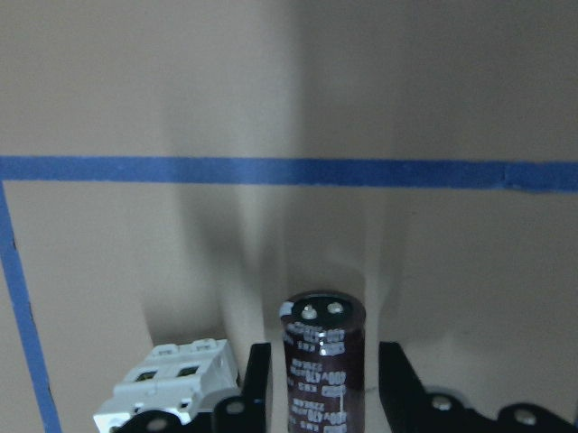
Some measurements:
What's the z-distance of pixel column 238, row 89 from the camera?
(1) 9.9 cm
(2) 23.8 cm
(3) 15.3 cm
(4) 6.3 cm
(3)
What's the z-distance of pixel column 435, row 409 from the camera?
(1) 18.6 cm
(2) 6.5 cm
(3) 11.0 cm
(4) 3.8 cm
(3)
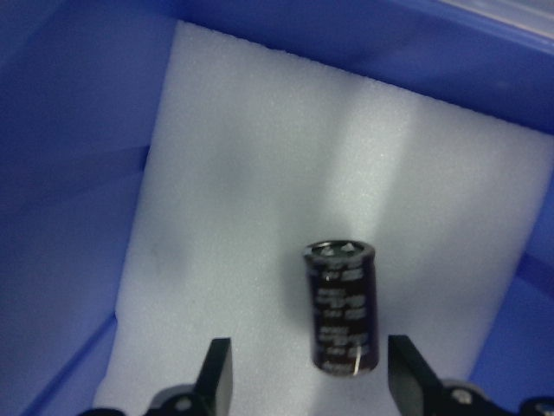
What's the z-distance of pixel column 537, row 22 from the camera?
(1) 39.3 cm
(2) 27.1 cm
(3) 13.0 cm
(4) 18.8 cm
(3)
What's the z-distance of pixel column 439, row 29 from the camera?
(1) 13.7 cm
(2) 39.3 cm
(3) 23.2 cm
(1)
